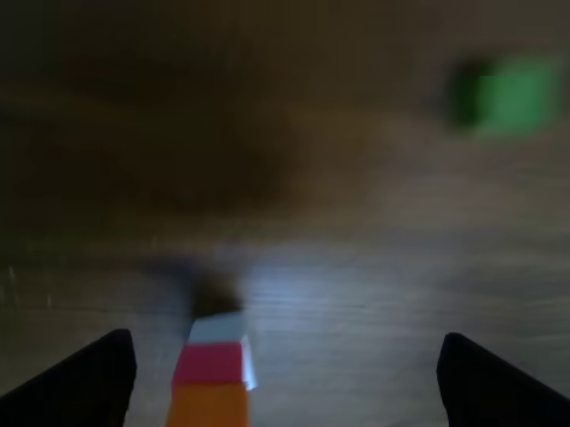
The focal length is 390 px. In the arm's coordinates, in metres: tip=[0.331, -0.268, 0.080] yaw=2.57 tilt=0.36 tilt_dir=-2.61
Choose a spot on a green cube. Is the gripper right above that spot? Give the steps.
Green cube: pixel (507, 87)
Going straight down, the gripper lands at: (263, 262)
Error right in the image ≈ 0.099 m
Error up in the image ≈ 0.078 m
Image right, in the arm's axes = (cos(yaw), sin(yaw)) = (cos(2.57), sin(2.57)) = (-0.841, 0.541)
Image up, in the arm's axes = (-sin(yaw), cos(yaw)) = (-0.541, -0.841)
Move = error right * image right + error up * image up = 0.099 * (-0.841, 0.541) + 0.078 * (-0.541, -0.841) = (-0.125, -0.012) m
New position = tip + move = (0.331, -0.268) + (-0.125, -0.012) = (0.206, -0.280) m
Distance to move = sqrt((-0.125)^2 + (-0.012)^2) = 0.126 m
Lined up (within 0.02 m)? 0.126 >= 0.02, so no
